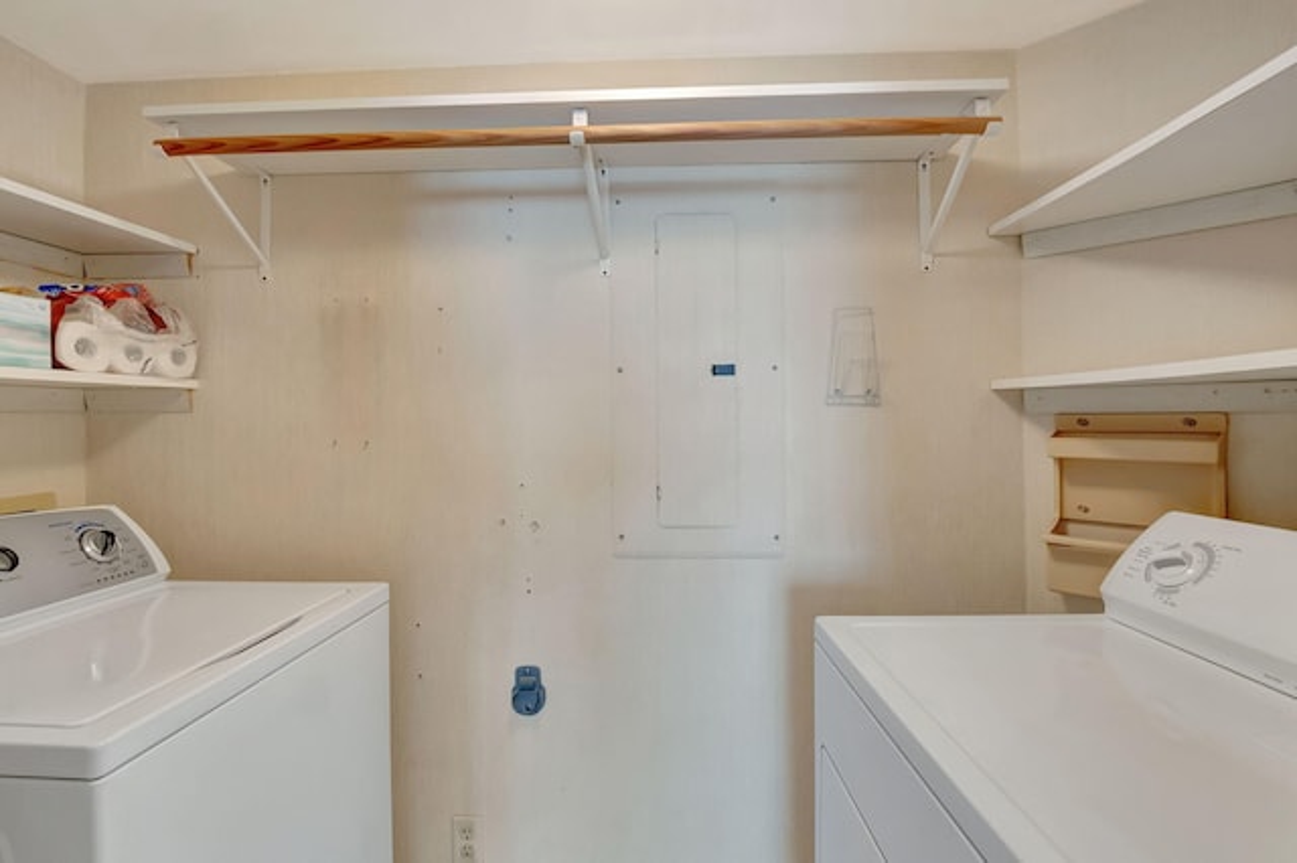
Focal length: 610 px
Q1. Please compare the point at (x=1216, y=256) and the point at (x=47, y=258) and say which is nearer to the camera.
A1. point at (x=1216, y=256)

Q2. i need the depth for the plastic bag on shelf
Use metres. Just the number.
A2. 1.11

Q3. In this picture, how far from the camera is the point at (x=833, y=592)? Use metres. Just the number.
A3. 1.24

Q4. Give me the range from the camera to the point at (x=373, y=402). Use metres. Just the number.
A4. 1.27

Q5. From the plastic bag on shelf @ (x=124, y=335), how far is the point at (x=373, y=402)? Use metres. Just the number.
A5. 0.43

